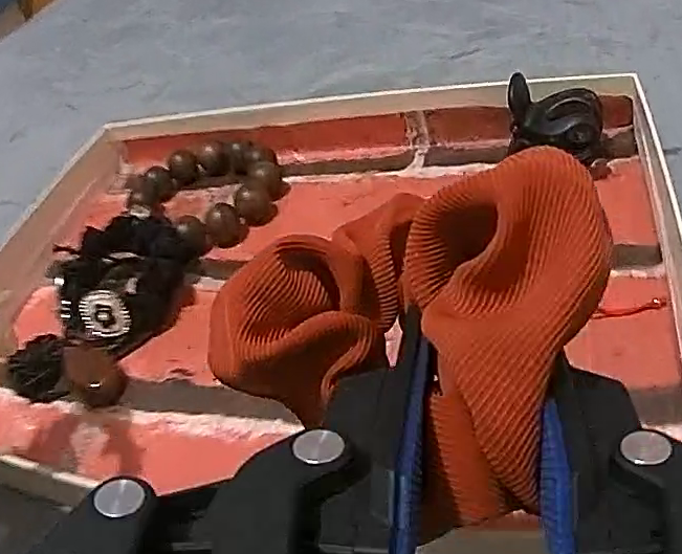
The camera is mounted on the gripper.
Q: So how far away from us is the spot at pixel (80, 214) in this picture in centimetres? A rough figure will do. Tell me briefly.
A: 38 centimeters from the camera.
Q: So how far away from us is the spot at pixel (281, 388) in this picture in centimetres? A rough figure will do. Tell me briefly.
A: 12 centimeters from the camera.
Q: So how far away from us is the spot at pixel (195, 399) in this picture in centimetres? A rough figure will do. Tell me briefly.
A: 26 centimeters from the camera.
Q: So how far away from us is the spot at pixel (553, 94) in this picture in centimetres? A rough figure will do. Tell me briefly.
A: 30 centimeters from the camera.
Q: So how far away from us is the spot at pixel (282, 174) in this picture in centimetres? A rough figure will do. Tell me briefly.
A: 37 centimeters from the camera.
